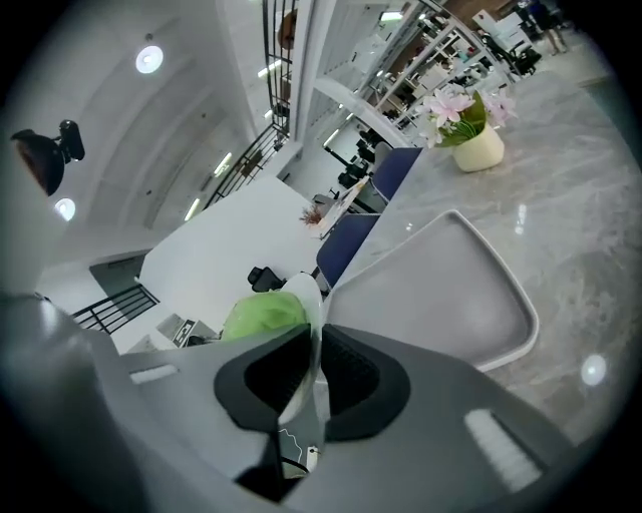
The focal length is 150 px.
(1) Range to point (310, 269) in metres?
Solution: 3.06
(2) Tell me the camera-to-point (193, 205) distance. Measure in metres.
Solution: 4.60
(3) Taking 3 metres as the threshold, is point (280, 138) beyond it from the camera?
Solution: Yep
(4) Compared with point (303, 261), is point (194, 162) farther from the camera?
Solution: Yep
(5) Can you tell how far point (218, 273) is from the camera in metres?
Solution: 2.82
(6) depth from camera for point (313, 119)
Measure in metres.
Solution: 3.56
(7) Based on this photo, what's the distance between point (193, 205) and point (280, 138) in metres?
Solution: 3.98
